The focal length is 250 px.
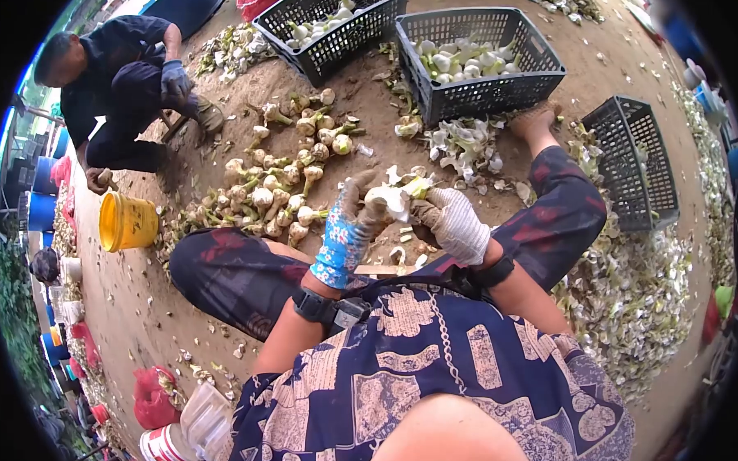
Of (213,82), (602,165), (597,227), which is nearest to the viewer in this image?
(597,227)

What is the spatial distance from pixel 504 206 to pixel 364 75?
61.6cm

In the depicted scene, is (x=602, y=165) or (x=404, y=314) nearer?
(x=404, y=314)

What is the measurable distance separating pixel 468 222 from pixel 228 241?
0.35 metres

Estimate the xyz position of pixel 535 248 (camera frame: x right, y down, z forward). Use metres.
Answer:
(0.293, 0.030, 0.372)

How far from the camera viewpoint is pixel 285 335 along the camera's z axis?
296mm

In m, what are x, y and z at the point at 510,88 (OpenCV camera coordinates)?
(0.389, -0.396, 0.533)

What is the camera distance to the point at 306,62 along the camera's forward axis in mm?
601

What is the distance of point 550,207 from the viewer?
1.287 feet

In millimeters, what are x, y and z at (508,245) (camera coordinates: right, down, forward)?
(255, 27, 408)

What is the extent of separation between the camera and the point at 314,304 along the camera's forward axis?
29.7 centimetres

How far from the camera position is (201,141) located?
0.83 meters

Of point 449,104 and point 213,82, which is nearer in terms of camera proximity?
point 449,104

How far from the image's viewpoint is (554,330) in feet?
0.85

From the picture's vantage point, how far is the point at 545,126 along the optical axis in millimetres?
553

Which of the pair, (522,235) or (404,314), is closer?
(404,314)

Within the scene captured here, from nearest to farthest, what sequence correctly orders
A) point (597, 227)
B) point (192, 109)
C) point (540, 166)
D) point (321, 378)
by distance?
point (321, 378) < point (597, 227) < point (540, 166) < point (192, 109)

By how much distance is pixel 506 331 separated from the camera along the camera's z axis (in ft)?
0.74

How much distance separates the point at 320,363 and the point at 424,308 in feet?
0.46

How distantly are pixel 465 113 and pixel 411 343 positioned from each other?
65.8 cm

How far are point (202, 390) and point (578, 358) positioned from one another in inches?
49.67

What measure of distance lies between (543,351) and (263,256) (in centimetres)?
41.4

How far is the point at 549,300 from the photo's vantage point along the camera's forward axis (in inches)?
11.18
